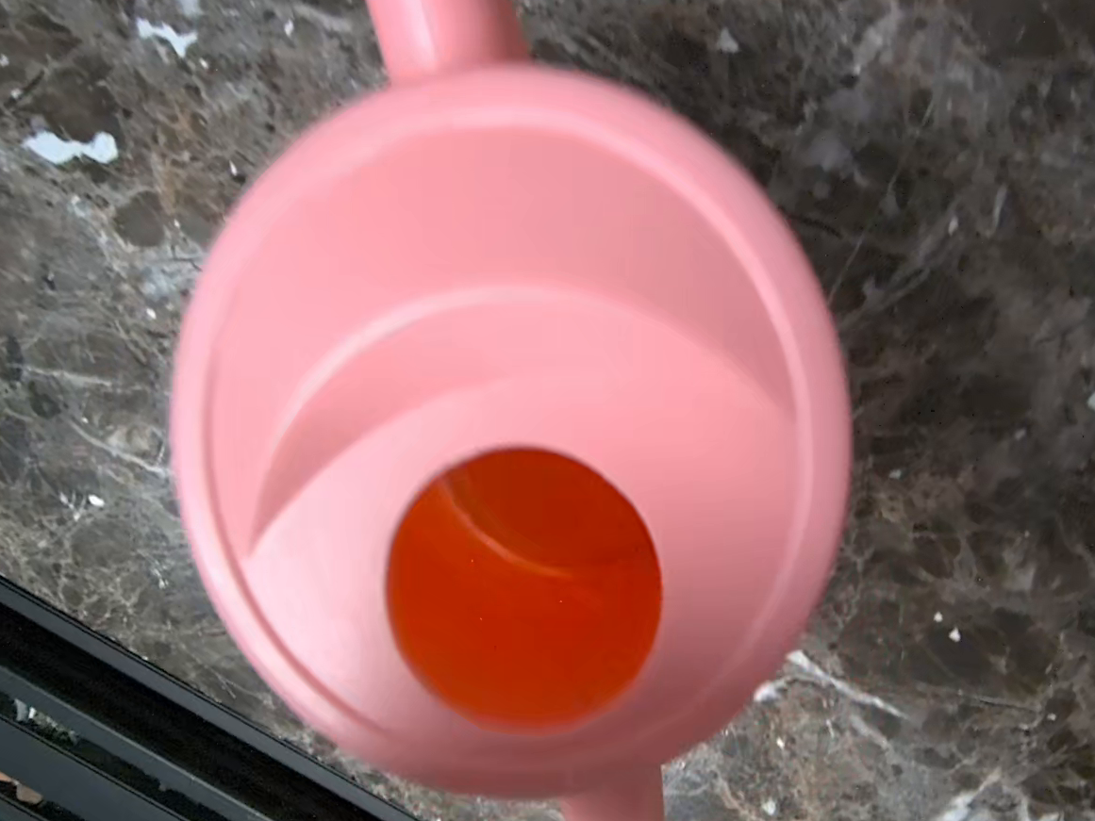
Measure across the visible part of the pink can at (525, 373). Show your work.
Actual span ~ 9.0 cm
Edge pixels: (335, 741), (662, 109)
Span in the image = sqrt((662 - 335)**2 + (741 - 109)**2) = 712 px
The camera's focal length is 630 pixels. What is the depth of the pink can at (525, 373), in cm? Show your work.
Depth = focal length * actual span / span in the image = 630 * 9.0 / 712 = 8.0 cm
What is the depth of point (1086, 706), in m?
0.21
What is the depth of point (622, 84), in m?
0.18
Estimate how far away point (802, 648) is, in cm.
21.1
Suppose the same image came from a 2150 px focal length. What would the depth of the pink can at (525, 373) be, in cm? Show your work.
Depth = focal length * actual span / span in the image = 2150 * 9.0 / 712 = 27.2 cm
